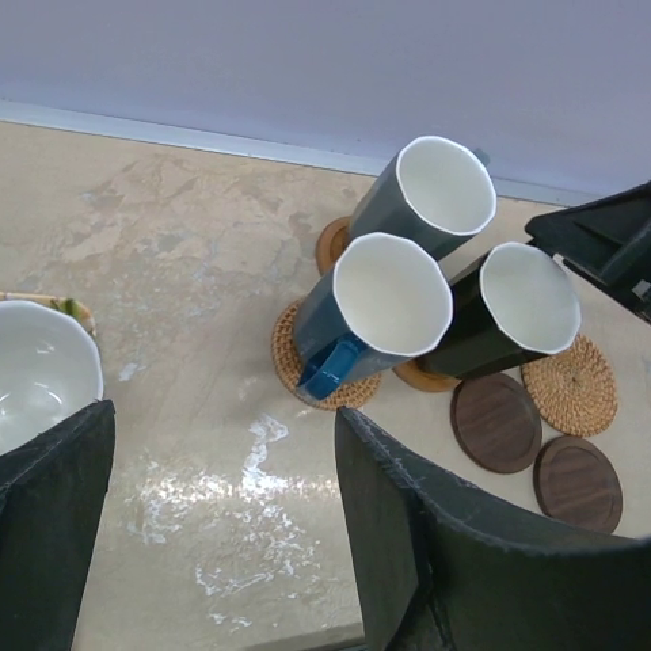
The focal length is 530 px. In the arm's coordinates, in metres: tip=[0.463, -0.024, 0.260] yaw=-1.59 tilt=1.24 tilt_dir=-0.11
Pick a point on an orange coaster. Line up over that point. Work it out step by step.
Orange coaster: pixel (332, 240)
Spot straight below the gripper: (149, 493)
Error right in the image ≈ 0.147 m
Error up in the image ≈ 0.218 m
Image right, in the arm's axes = (cos(yaw), sin(yaw)) = (cos(-1.59), sin(-1.59)) = (-0.019, -1.000)
Image up, in the arm's axes = (-sin(yaw), cos(yaw)) = (1.000, -0.019)
Move = error right · image right + error up · image up = 0.147 · (-0.019, -1.000) + 0.218 · (1.000, -0.019) = (0.215, -0.151) m
New position = tip + move = (0.463, -0.024) + (0.215, -0.151) = (0.678, -0.175) m
Distance to move = √(0.215² + (-0.151)²) = 0.263 m
Lined up to begin with (within 0.02 m)? 0.263 ≥ 0.02, so no
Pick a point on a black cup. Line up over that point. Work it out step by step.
Black cup: pixel (517, 312)
Spot straight below the gripper: (149, 493)
Error right in the image ≈ 0.239 m
Error up in the image ≈ 0.116 m
Image right, in the arm's axes = (cos(yaw), sin(yaw)) = (cos(-1.59), sin(-1.59)) = (-0.019, -1.000)
Image up, in the arm's axes = (-sin(yaw), cos(yaw)) = (1.000, -0.019)
Move = error right · image right + error up · image up = 0.239 · (-0.019, -1.000) + 0.116 · (1.000, -0.019) = (0.111, -0.241) m
New position = tip + move = (0.463, -0.024) + (0.111, -0.241) = (0.574, -0.265) m
Distance to move = √(0.111² + (-0.241)²) = 0.265 m
Lined up to begin with (within 0.02 m)? 0.265 ≥ 0.02, so no
